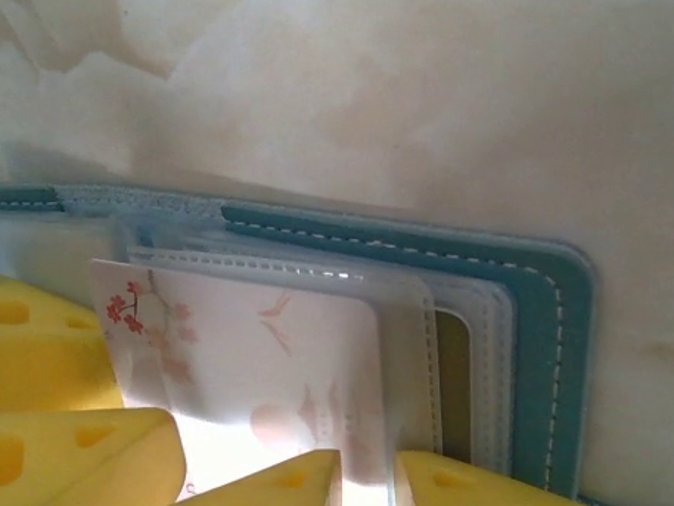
Estimate depth: point x=81, y=53. Use cm. Return JSON.

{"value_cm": 10.2}

I need the actual distance from point x=235, y=342 to point x=157, y=77, not the on-screen one. Use cm. Return JSON.

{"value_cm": 4.5}

Compare the depth of point x=421, y=56 and point x=157, y=77; which is closer to the camera? Return JSON.

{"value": "point x=421, y=56"}

What's the range from the camera to point x=235, y=342 (cm)? Return JSON.

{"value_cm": 9.6}

